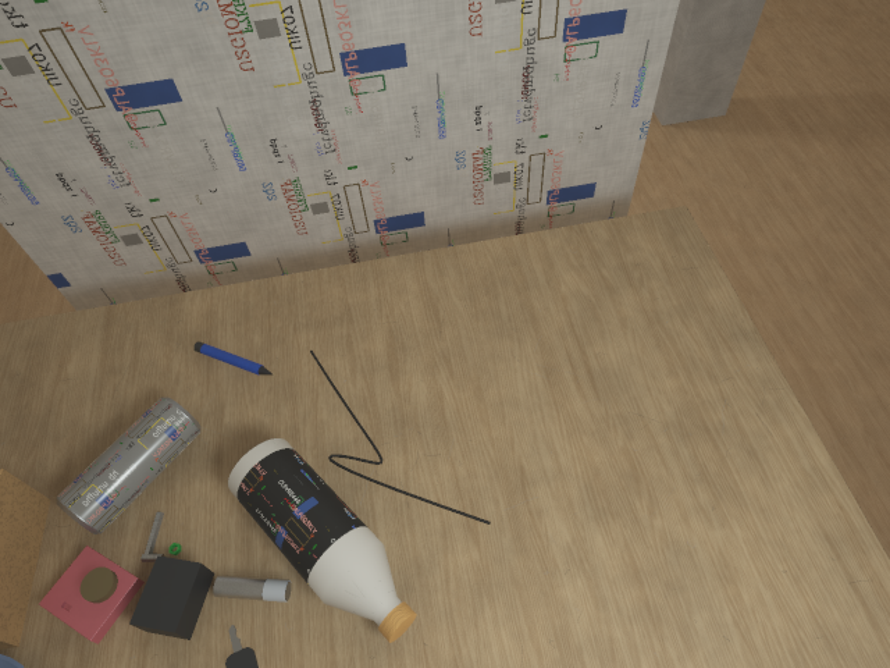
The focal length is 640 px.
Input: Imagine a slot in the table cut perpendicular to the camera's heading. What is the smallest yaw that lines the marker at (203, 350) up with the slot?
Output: 24°
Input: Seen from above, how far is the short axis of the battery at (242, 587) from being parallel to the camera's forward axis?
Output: 4°
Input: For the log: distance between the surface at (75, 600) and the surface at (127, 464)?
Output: 4.8 inches
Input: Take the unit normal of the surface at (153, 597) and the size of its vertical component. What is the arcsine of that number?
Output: 90°
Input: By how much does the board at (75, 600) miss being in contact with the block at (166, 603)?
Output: 0.8 inches
